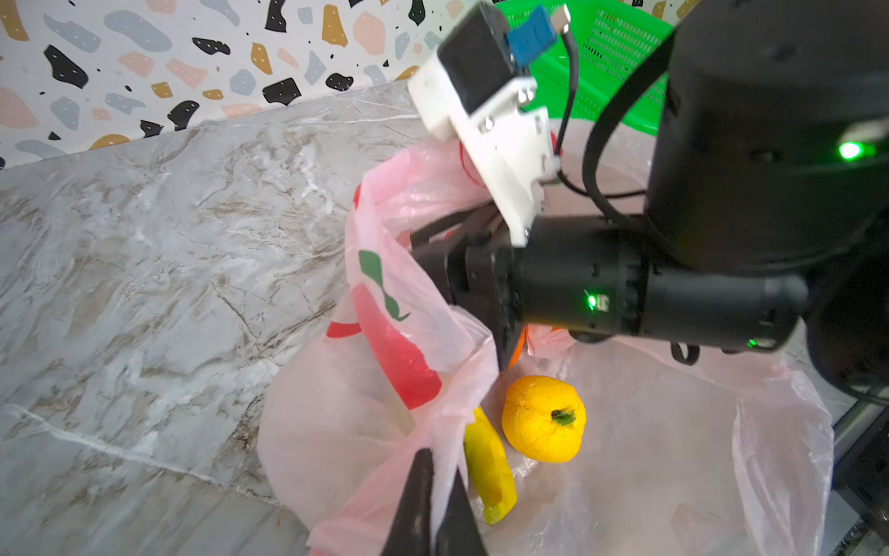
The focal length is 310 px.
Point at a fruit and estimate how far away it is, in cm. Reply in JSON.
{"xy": [544, 412], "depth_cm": 25.0}
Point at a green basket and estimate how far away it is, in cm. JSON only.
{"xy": [618, 33], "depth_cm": 54.5}
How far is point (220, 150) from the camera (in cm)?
44.8
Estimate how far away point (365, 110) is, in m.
0.516
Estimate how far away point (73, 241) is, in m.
0.357
